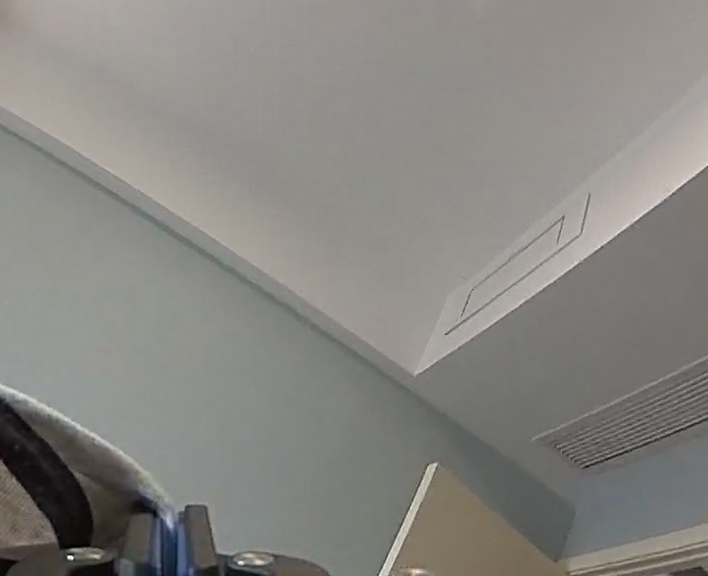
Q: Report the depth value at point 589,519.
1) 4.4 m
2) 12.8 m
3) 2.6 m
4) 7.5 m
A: 3)
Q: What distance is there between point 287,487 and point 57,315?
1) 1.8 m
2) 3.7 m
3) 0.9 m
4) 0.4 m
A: 3)
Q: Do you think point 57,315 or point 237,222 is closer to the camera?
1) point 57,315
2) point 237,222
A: 1)
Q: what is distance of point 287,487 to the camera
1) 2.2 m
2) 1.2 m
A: 1)
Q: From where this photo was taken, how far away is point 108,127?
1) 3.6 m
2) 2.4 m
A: 2)
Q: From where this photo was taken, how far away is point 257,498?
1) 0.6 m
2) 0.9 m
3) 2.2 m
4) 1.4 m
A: 3)
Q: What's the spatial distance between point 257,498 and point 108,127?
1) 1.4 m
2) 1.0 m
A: 1)
